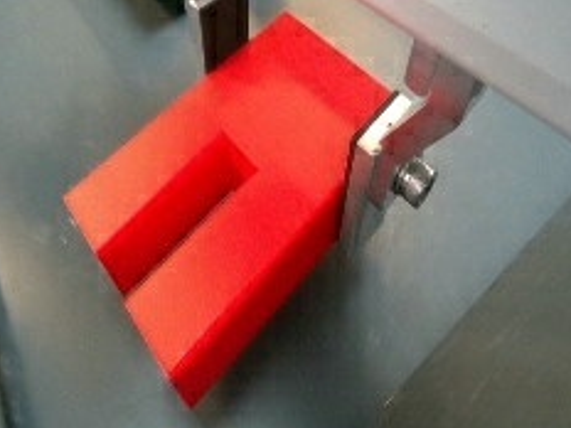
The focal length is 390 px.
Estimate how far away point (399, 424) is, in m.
0.113
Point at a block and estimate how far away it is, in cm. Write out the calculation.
Position in the image: (227, 247)
Endpoints: (126, 304), (361, 69)
Apparent size = √((361 − 126)² + (304 − 69)²) = 332 px
Real size ≈ 10.6 cm
Distance from the camera = focal length × real size / apparent size = 390 × 10.6 / 332 = 12.5 cm
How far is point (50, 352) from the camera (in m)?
0.148
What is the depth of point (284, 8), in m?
0.237
